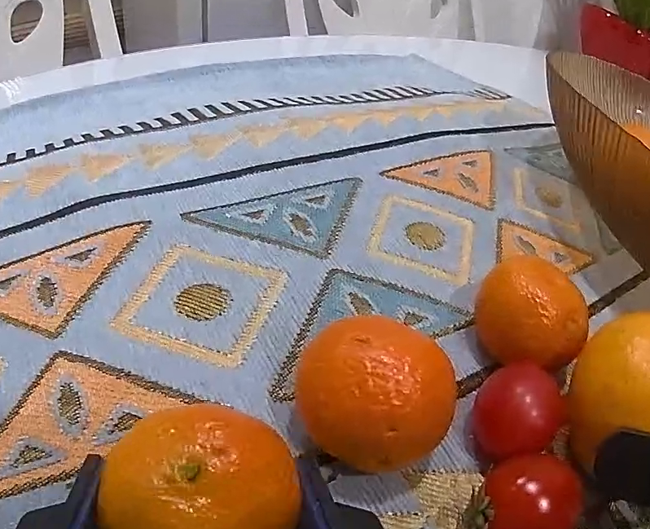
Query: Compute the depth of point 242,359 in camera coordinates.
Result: About 14.9 centimetres
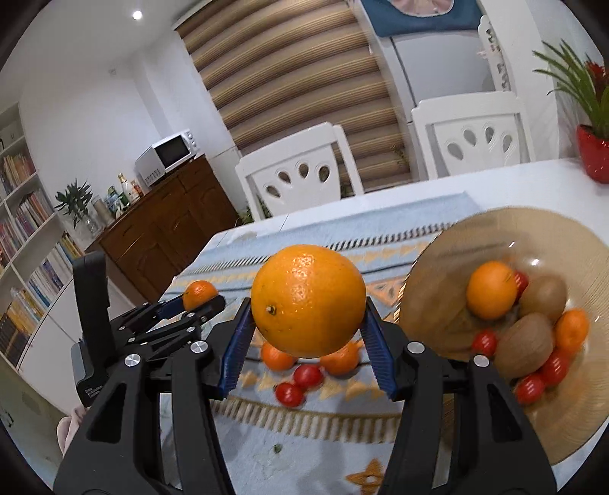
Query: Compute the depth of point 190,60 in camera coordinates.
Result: About 131.8 centimetres
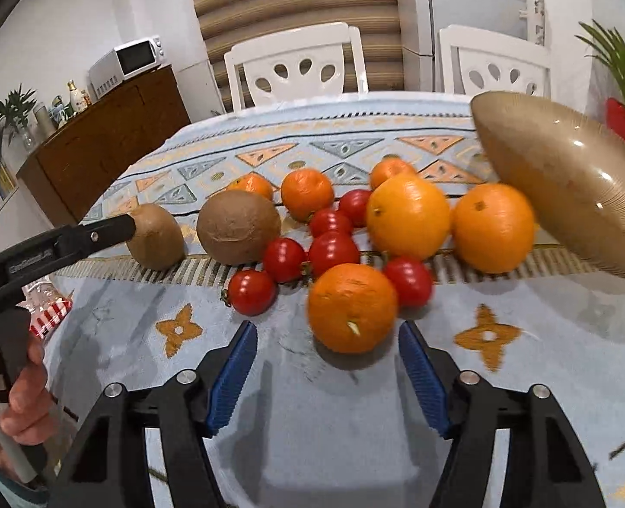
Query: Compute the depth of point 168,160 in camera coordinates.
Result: About 37.9 centimetres
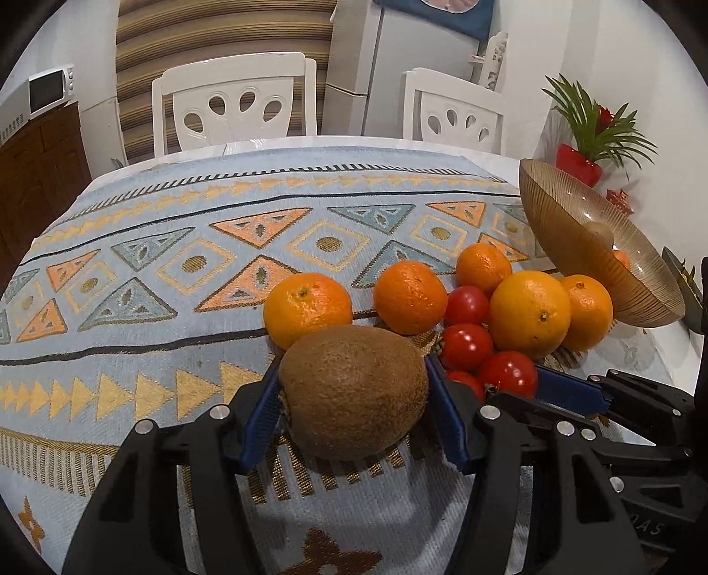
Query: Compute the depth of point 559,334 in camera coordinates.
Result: About 12.4 centimetres
